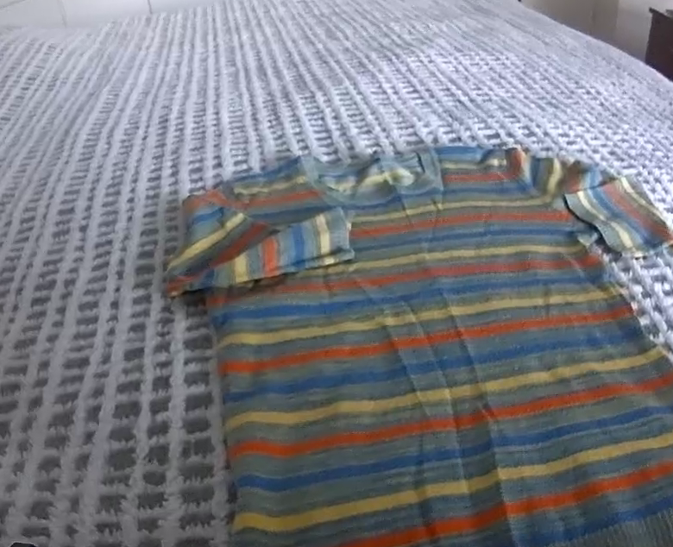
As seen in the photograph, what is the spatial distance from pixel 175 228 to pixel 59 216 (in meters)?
0.176

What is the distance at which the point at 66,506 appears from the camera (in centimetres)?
30.5

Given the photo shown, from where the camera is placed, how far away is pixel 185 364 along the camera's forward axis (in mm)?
418

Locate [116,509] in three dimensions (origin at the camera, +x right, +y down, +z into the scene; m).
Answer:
(-0.147, 0.153, 0.306)

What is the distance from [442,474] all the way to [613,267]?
13.21 inches

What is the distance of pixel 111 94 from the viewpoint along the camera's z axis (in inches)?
38.99

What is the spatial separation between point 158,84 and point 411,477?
964 mm

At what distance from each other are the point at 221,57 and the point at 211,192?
659 mm

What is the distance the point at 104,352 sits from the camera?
0.431 metres

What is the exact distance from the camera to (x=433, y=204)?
59.4 centimetres

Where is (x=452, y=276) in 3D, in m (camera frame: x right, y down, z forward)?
(0.109, 0.000, 0.495)

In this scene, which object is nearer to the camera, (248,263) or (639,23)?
(248,263)

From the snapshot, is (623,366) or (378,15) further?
(378,15)

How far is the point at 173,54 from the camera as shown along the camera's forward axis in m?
1.195

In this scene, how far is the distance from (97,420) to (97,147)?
55.6 cm

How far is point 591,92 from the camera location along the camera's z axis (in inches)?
36.61

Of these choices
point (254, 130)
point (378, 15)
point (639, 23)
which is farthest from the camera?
point (639, 23)

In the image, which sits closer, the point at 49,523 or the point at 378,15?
the point at 49,523

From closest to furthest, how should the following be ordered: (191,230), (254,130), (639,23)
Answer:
(191,230)
(254,130)
(639,23)

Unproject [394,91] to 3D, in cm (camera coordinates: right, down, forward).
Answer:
(10.6, -32.5, 90.0)

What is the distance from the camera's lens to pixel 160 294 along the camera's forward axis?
0.491 metres

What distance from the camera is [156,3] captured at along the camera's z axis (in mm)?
2889

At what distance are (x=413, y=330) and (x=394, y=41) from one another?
96.6 cm
